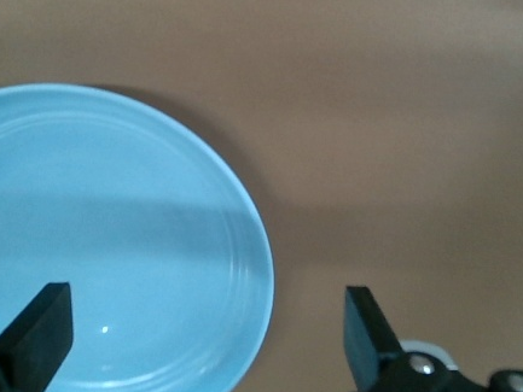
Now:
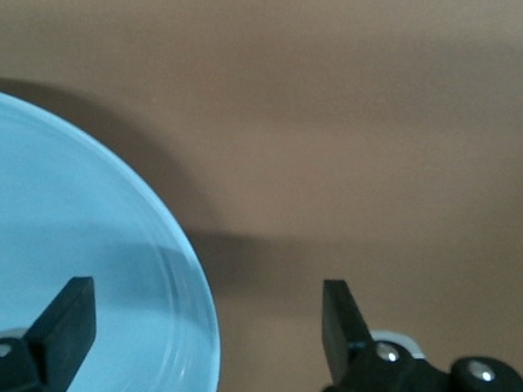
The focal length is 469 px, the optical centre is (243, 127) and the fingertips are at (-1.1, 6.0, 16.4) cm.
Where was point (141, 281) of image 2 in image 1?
[210, 239]
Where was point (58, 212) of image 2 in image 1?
[146, 186]
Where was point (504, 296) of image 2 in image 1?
[486, 245]
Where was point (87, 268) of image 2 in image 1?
[167, 230]
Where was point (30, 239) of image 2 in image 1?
[124, 208]
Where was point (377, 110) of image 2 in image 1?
[385, 103]
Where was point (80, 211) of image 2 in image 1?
[164, 184]
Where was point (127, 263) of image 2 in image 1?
[199, 225]
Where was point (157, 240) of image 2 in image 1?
[223, 204]
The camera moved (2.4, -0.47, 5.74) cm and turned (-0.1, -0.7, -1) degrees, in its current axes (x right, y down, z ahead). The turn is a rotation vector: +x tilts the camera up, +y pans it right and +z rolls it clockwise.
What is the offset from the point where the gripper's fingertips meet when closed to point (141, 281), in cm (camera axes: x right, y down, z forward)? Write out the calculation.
Match in image 1: (210, 239)
Lens distortion: small
Without the rotation = (210, 239) rotated by (0.1, 0.7, 1) degrees = (214, 238)
Shift in x = 214 − 141 = 73 px
Pixels from centre = 214 − 243 = -29 px
Depth = (focal length × move right − pixels from centre × move ahead) / shift = (469 × 2.4 − (-29) × 5.74) / 73 = (1125.6 − (-166.46)) / 73 = 1292.06 / 73 = 17.7 cm
Right of the camera = (x − centre x) × depth / focal length = (141 − 243) × 17.7 / 469 = -3.8 cm
Down from the camera = (y − centre y) × depth / focal length = (281 − 127) × 17.7 / 469 = 5.8 cm
Offset = (right, down, depth) − fingertips = (-3.8, 5.8, 17.7) − (-1.1, 6.0, 16.4) = (-2.7, -0.2, 1.3) cm
Between the fingers? maybe
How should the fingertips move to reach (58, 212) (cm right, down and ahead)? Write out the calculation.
Match in image 1: (146, 186)
Lens distortion: small
Without the rotation = (146, 186) rotated by (0.1, 0.7, 1) degrees = (151, 183)
Shift in x = 151 − 58 = 93 px
Pixels from centre = 151 − 243 = -92 px
Depth = (focal length × move right − pixels from centre × move ahead) / shift = (469 × 2.4 − (-92) × 5.74) / 93 = (1125.6 − (-528.08)) / 93 = 1653.68 / 93 = 17.8 cm
Right of the camera = (x − centre x) × depth / focal length = (58 − 243) × 17.8 / 469 = -7.0 cm
Down from the camera = (y − centre y) × depth / focal length = (212 − 127) × 17.8 / 469 = 3.2 cm
Offset = (right, down, depth) − fingertips = (-7.0, 3.2, 17.8) − (-1.1, 6.0, 16.4) = (-5.9, -2.8, 1.4) cm
Between the fingers? no
